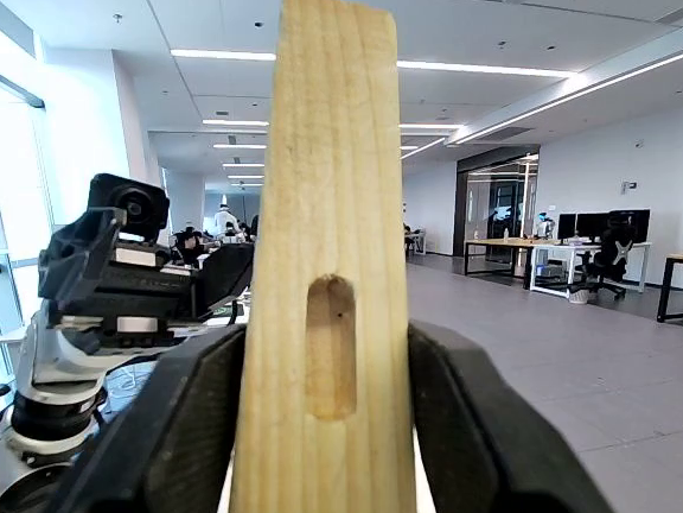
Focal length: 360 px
Please tell me the depth of point (x=299, y=391) as seen from the camera. Answer in cm.
=> 7.4
How far is point (x=151, y=287) from me, looking through this camera? Answer in cm.
=> 20.1
At what distance from the camera does point (x=149, y=403) appear? Answer in cm.
=> 6.0
